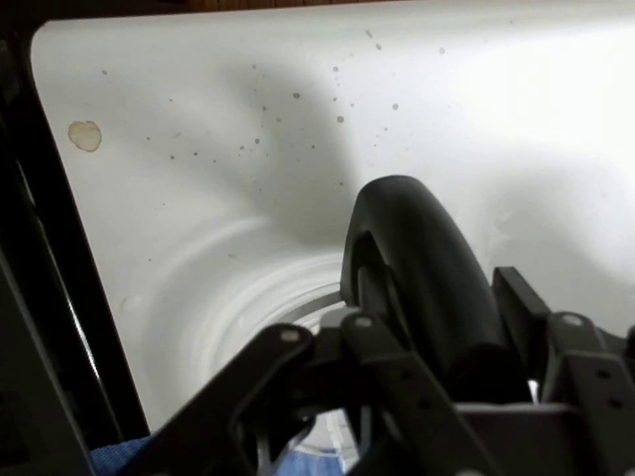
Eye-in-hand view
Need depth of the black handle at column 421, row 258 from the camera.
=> 14.9 cm
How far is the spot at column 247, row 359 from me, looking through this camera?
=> 10.9 cm
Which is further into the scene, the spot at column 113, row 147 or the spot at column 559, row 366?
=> the spot at column 113, row 147
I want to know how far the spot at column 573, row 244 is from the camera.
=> 26.0 cm
